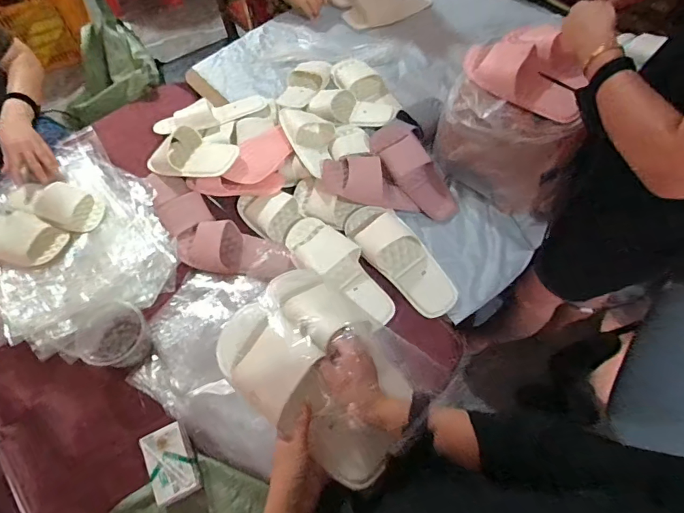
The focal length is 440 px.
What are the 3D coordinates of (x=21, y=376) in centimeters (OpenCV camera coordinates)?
(-56.3, 21.1, 77.0)

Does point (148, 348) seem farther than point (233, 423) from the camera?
Yes

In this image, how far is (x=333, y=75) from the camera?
42.67 inches

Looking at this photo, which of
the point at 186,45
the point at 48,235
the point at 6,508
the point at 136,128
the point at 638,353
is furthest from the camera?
the point at 186,45

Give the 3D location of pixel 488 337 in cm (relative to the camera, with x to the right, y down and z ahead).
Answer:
(47.8, 26.5, 143.2)

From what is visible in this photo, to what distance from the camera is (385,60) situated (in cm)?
110.0

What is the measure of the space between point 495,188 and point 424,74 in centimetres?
37.8

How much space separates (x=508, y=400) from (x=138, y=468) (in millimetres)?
1120

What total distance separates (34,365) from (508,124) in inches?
36.96

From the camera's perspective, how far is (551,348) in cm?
134.8

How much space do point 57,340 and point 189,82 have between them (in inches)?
27.07

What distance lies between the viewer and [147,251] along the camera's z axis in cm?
87.0

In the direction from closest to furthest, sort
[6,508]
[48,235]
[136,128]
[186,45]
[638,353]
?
1. [6,508]
2. [48,235]
3. [136,128]
4. [638,353]
5. [186,45]

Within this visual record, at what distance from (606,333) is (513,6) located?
944mm

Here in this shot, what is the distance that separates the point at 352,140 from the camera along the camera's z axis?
94.5 centimetres

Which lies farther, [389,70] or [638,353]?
[638,353]

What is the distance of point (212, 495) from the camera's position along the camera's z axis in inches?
26.45

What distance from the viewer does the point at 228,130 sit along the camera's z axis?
980 mm

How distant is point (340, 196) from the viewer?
88.6cm

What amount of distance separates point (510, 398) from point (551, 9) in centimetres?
112.9

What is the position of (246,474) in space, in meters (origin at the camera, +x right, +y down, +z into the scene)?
(-0.151, 0.343, 0.692)

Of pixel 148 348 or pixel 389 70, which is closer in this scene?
pixel 148 348

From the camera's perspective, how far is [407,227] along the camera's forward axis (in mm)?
886
